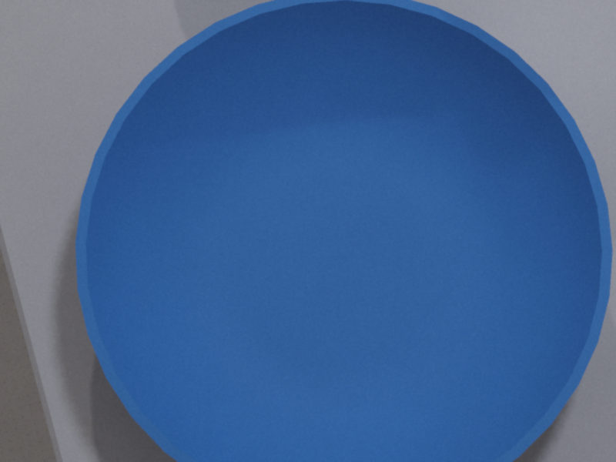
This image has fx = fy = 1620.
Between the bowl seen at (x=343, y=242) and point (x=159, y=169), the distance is 6 centimetres.
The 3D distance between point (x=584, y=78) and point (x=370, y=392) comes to 12 centimetres.
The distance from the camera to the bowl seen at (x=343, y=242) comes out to 49 centimetres.
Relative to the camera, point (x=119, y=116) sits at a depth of 47 centimetres.
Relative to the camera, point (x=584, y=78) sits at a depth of 50 centimetres.
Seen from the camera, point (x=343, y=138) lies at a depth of 49 centimetres.
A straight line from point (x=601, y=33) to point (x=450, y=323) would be 10 centimetres long.
